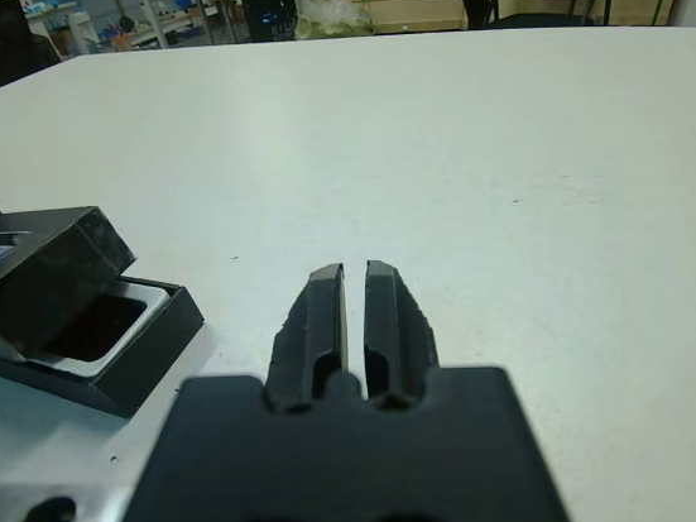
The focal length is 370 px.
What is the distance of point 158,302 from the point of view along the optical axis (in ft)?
0.483

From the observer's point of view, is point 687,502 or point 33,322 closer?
point 687,502

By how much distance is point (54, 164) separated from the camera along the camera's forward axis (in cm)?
33.8

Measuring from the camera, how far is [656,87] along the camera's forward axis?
31.8cm

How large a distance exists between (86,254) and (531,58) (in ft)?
1.514

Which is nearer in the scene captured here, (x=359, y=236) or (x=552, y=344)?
(x=552, y=344)

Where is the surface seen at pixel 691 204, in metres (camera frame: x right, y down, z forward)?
(0.176, -0.029, 0.189)

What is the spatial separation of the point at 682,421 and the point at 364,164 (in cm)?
21.6

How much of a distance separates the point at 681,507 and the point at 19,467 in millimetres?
205

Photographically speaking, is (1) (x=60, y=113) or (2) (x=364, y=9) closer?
(1) (x=60, y=113)

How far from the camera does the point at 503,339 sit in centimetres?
14.1

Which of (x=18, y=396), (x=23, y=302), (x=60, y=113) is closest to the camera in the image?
(x=23, y=302)

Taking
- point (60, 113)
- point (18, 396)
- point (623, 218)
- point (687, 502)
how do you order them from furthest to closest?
1. point (60, 113)
2. point (623, 218)
3. point (18, 396)
4. point (687, 502)

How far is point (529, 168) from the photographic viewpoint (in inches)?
9.21

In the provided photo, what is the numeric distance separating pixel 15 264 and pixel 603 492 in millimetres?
189

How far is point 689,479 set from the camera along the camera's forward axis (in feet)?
0.316

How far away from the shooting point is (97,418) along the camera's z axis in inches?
5.31

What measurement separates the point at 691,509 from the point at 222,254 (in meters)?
0.207

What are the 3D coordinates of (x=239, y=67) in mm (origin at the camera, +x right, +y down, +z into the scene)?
(-151, -269, 546)

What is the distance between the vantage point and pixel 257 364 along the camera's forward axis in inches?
5.76

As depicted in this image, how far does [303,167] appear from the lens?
274 mm

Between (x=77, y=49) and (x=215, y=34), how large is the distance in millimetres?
1178

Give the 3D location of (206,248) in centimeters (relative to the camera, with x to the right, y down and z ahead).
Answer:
(-7.8, -0.7, 21.0)
